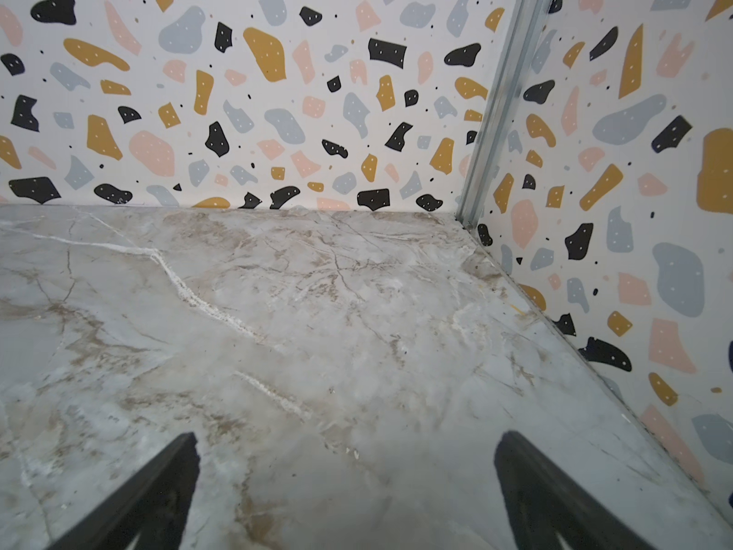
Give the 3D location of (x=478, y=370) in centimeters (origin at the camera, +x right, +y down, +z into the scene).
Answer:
(9.3, 7.5, 26.5)

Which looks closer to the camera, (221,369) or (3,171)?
(221,369)

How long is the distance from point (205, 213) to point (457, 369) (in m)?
0.375

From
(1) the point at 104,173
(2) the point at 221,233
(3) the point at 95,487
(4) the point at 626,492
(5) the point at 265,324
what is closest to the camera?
(3) the point at 95,487

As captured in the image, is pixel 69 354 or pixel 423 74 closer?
pixel 69 354

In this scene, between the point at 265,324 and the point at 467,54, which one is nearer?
the point at 265,324

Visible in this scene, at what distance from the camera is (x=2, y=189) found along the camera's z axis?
40.7 cm

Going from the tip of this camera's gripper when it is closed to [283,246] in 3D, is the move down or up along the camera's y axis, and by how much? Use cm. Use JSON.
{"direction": "up", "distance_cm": 8.2}

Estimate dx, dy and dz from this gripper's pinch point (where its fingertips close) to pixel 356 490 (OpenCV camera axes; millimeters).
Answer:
(0, 69, 88)

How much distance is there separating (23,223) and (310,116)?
38.0 centimetres

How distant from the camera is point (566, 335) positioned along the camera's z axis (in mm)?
384

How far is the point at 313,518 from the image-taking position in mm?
169

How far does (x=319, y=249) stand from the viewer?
1.263ft

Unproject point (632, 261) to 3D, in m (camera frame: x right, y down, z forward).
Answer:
(0.257, -0.012, 0.315)

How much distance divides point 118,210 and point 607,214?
0.592 meters

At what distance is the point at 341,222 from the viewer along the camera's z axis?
446 millimetres

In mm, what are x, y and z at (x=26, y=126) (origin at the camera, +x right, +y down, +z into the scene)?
(-447, -183, 377)

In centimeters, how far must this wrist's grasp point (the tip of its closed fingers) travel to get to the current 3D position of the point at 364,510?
11.0

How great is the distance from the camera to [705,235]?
264 millimetres

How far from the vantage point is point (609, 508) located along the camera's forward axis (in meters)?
0.196

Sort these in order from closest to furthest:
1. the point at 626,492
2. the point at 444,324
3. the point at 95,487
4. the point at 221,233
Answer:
the point at 95,487 → the point at 626,492 → the point at 444,324 → the point at 221,233

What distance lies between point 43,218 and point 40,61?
0.582 ft

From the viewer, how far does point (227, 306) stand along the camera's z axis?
28.6 cm

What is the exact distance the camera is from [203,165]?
1.460 ft

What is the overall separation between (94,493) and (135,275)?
201 mm

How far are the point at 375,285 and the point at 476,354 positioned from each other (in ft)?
0.390

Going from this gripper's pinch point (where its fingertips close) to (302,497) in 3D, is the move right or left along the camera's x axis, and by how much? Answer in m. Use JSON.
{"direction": "left", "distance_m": 0.030}
